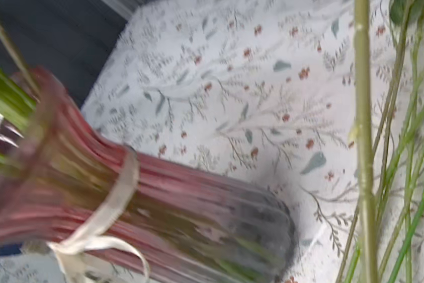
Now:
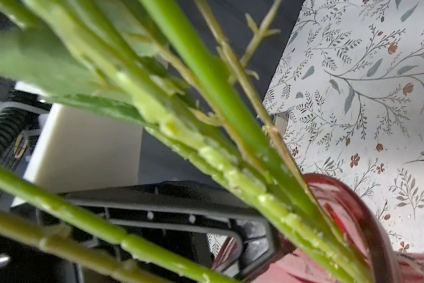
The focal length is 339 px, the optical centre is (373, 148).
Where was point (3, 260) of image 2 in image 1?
out of view
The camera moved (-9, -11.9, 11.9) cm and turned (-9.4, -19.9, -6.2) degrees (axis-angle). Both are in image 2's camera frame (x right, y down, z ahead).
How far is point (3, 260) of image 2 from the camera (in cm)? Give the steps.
Same point in image 1: out of view, so can't triangulate
Estimated depth ~ 11.8 cm
